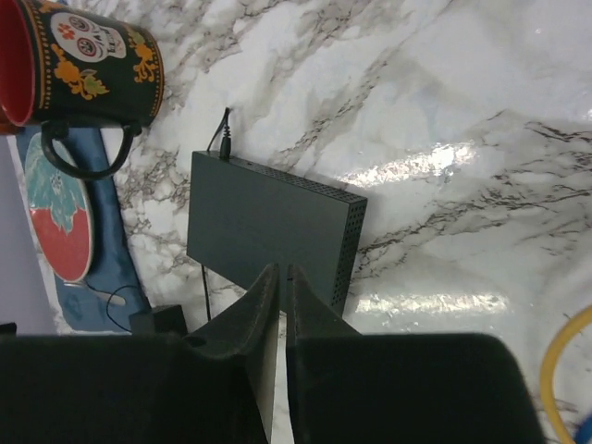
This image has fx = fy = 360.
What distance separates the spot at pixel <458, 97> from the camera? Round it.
Looks like 0.20 metres.

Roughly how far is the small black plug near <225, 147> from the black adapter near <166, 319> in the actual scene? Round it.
roughly 0.21 metres

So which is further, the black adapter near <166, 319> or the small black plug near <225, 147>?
The black adapter, I'd say.

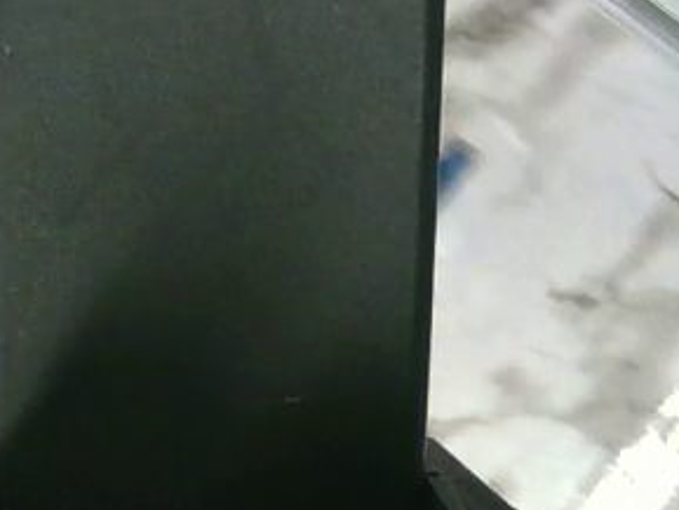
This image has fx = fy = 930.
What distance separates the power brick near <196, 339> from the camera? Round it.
Looks like 0.12 metres.

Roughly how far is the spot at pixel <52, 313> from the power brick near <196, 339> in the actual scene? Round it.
roughly 0.02 metres

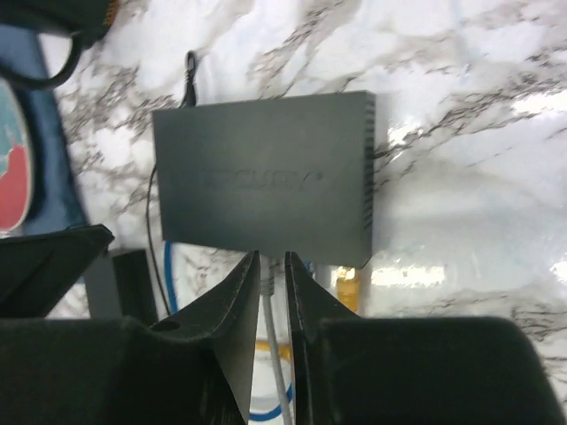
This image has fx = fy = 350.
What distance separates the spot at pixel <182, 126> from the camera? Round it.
Looks like 0.24 metres.

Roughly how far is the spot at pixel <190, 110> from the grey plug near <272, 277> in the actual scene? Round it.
roughly 0.13 metres

